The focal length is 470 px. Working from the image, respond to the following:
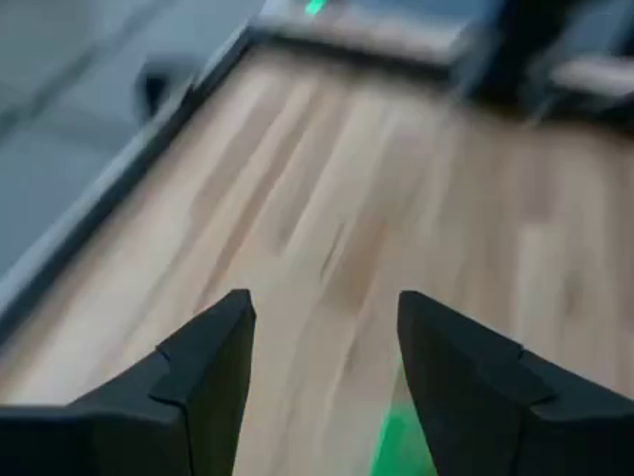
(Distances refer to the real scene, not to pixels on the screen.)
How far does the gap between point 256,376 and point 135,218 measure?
217 mm

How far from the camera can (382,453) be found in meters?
0.308

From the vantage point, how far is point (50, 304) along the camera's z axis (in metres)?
0.410

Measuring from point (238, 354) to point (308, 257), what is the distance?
380 mm

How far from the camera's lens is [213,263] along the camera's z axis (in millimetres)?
454

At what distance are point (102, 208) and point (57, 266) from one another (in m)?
0.078

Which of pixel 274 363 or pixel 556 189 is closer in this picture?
pixel 274 363

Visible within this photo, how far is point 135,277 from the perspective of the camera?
43.6 centimetres

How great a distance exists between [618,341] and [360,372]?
234 mm

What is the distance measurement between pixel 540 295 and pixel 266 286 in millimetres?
259

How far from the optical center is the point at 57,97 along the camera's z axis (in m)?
1.989

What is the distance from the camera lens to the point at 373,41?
715 millimetres

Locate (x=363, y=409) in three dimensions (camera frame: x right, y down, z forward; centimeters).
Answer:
(3.6, 13.5, 37.4)

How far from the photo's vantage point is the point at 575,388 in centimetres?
6.5

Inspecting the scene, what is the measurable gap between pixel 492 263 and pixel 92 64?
226.4 cm

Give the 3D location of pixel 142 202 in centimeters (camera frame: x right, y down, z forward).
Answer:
(-18.9, -3.8, 49.7)

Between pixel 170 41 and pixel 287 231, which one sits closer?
pixel 287 231

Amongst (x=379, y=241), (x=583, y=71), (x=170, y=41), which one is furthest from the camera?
(x=170, y=41)

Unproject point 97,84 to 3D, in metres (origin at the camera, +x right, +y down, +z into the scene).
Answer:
(-0.997, -0.697, 2.063)

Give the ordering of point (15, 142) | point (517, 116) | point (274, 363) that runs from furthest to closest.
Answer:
point (15, 142) → point (517, 116) → point (274, 363)

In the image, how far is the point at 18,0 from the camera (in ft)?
8.306

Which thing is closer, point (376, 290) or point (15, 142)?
point (376, 290)

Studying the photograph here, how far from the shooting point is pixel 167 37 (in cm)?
233.4
